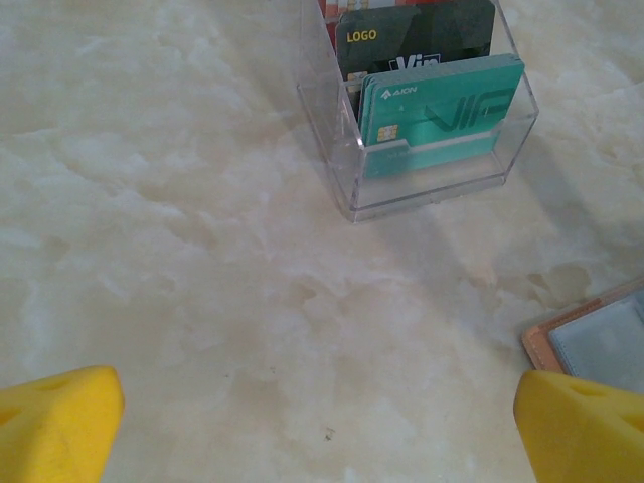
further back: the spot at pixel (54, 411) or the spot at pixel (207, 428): spot at pixel (207, 428)
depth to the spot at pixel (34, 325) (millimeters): 177
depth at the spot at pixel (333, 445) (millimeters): 179
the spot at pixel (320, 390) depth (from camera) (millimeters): 186
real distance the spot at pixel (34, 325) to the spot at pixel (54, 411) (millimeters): 131
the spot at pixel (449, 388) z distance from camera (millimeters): 195
